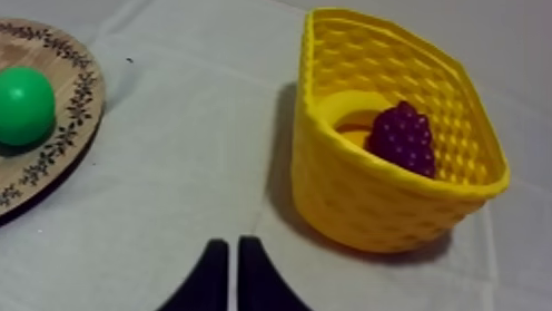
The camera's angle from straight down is 47°.
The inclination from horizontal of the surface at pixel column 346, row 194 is 83°.
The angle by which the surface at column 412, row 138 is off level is 18°.
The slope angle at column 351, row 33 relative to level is 83°.
